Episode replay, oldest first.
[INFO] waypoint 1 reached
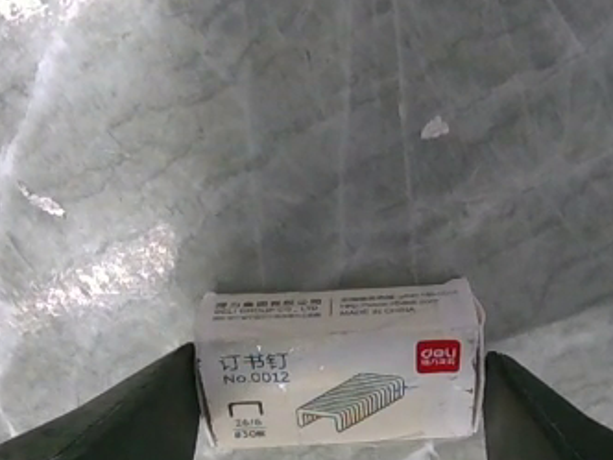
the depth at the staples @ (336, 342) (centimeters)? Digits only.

13.5

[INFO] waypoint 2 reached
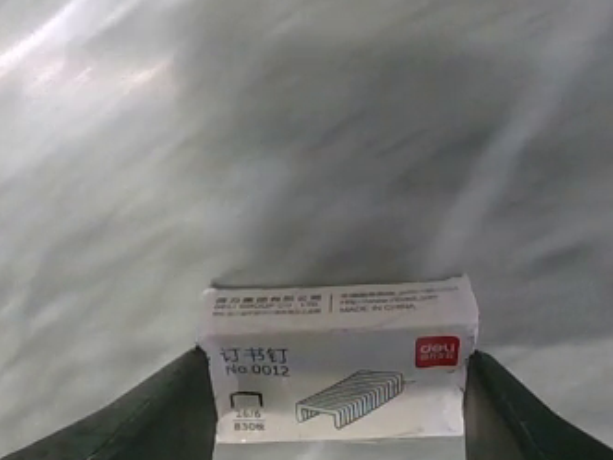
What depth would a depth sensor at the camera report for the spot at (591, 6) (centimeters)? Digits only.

11.7

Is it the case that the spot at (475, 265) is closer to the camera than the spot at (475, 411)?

No

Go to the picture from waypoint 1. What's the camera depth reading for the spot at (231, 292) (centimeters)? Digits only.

15.3

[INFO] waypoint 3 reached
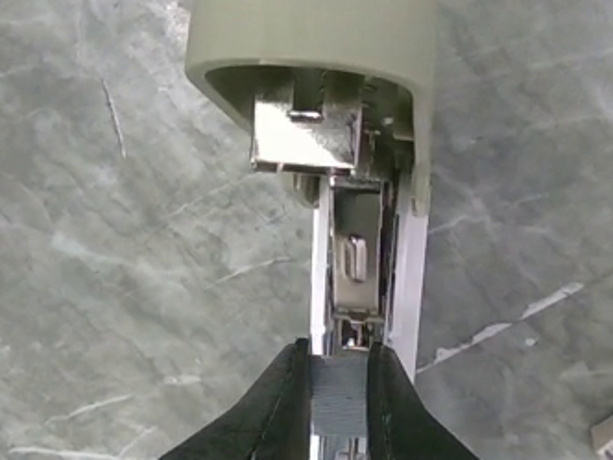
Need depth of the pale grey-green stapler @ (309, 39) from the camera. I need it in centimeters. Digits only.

7.6

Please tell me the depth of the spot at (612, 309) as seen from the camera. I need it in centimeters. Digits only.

19.1

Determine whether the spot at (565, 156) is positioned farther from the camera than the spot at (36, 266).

No

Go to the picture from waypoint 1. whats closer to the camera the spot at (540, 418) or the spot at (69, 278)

spot at (540, 418)

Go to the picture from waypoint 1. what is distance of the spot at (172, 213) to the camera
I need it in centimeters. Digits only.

14.5

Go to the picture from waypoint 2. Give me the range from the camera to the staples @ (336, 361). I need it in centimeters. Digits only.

13.9

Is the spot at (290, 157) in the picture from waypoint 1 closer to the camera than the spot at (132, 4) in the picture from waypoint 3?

Yes

